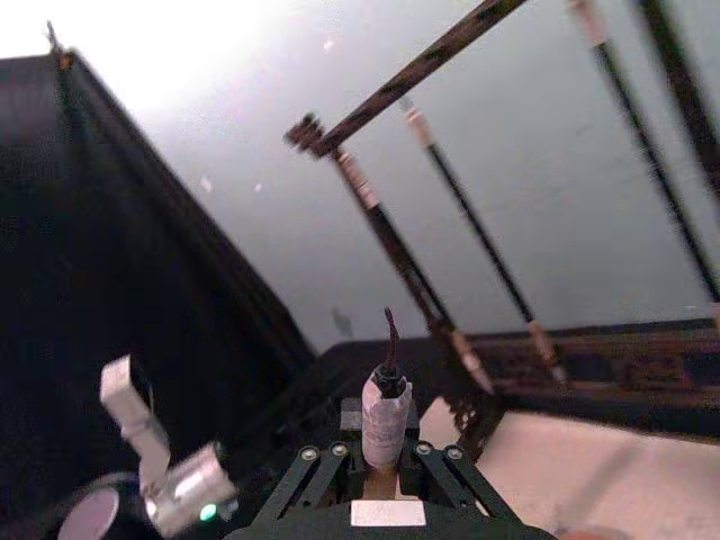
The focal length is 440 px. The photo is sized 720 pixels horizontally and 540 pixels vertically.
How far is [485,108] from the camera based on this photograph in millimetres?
452

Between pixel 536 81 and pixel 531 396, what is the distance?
0.316 meters

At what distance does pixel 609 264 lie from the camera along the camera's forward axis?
464 mm

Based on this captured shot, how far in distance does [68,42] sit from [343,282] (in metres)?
0.819

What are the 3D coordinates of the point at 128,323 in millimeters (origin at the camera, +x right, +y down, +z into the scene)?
(-475, 110, 916)

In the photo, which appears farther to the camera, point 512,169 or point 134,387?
point 512,169

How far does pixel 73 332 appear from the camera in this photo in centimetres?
85.9

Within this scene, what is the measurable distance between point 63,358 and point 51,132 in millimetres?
467

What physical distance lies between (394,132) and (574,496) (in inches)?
16.59

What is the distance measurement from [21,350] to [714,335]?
1000 millimetres

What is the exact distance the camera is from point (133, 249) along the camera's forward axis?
95.0 cm

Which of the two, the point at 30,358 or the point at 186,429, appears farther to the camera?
the point at 186,429

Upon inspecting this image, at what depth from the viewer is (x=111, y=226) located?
0.936 metres

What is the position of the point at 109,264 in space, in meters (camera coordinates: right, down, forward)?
(-0.517, -0.012, 0.918)

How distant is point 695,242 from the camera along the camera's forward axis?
0.765 ft

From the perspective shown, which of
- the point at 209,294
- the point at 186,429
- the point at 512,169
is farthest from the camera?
the point at 209,294

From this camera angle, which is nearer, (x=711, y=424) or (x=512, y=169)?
(x=711, y=424)

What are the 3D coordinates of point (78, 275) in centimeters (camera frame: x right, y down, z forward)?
(-56.1, 0.9, 88.3)

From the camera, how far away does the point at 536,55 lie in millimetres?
391

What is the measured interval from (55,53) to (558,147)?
41.61 inches

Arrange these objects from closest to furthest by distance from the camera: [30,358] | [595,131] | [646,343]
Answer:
1. [646,343]
2. [595,131]
3. [30,358]

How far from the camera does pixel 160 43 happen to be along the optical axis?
759 millimetres

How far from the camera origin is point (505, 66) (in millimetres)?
414
